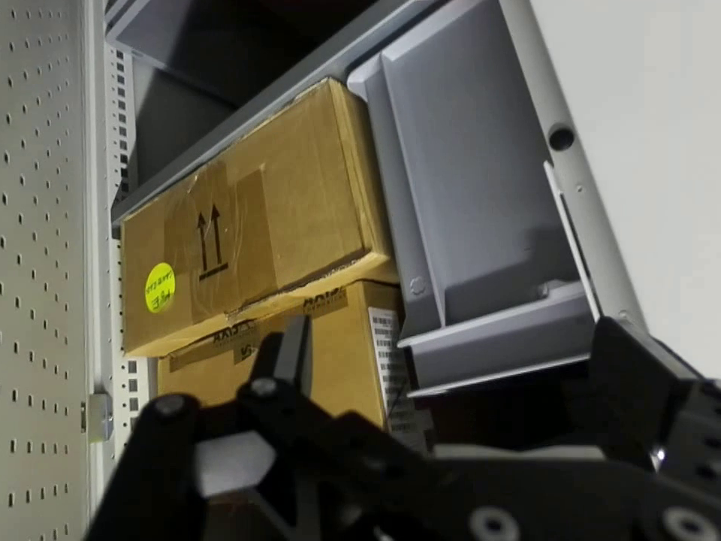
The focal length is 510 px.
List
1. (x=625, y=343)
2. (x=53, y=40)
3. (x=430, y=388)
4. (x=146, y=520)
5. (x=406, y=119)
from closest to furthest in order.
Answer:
(x=146, y=520)
(x=625, y=343)
(x=430, y=388)
(x=406, y=119)
(x=53, y=40)

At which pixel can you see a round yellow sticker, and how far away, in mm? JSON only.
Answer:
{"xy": [159, 286], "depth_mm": 634}

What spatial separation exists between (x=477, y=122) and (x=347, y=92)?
157mm

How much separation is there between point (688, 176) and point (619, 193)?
3.2 centimetres

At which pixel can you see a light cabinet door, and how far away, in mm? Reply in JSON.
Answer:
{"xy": [716, 164], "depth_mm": 260}

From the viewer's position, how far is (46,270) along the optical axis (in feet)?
1.663

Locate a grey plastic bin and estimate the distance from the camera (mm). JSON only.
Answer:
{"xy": [477, 150], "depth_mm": 410}

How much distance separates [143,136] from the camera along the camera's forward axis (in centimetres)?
82.5

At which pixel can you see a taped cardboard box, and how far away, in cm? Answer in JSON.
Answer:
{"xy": [303, 204], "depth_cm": 50.7}

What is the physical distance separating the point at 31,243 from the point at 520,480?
1.675ft

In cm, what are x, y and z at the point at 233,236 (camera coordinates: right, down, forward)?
(-13.9, -3.8, 56.2)

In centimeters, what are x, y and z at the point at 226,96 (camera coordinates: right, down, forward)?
(-26.2, -34.0, 99.7)

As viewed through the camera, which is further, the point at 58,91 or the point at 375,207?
the point at 58,91

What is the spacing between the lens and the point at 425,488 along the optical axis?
0.265 feet

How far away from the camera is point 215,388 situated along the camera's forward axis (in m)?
0.610

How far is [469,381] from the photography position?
377 mm

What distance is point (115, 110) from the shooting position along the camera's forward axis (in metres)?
0.796

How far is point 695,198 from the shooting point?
26.4cm

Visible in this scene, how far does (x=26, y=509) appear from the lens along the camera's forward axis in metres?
0.402

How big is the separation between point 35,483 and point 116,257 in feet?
1.170

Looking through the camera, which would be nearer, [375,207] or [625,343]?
[625,343]
